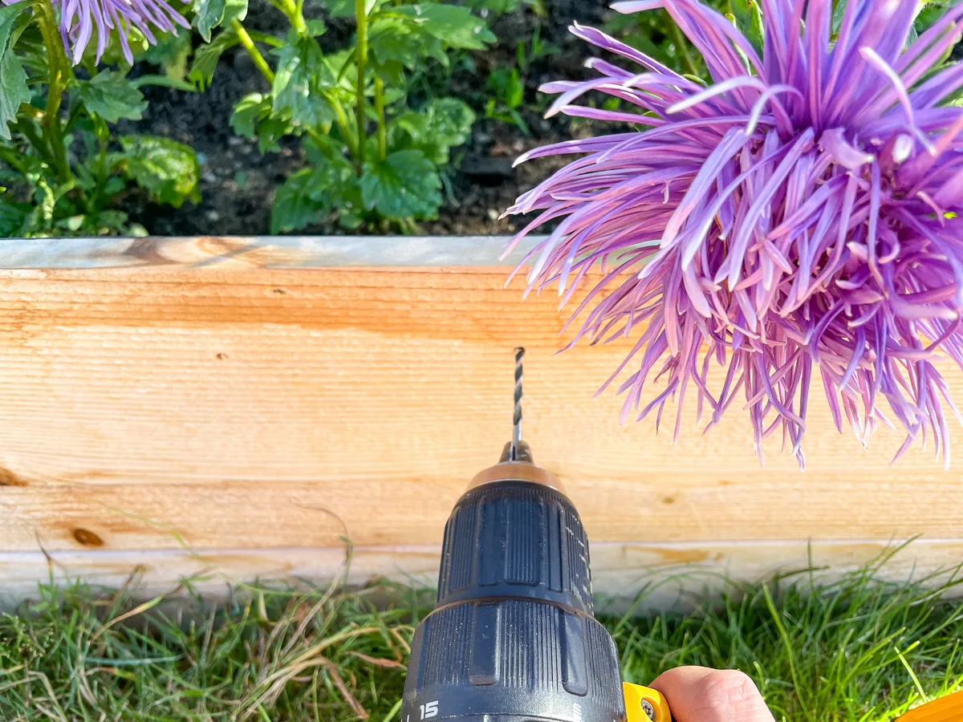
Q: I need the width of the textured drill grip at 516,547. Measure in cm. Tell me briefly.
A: 4.7 centimetres, roughly.
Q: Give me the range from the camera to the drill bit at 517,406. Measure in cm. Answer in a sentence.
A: It's roughly 42.7 centimetres from the lens.
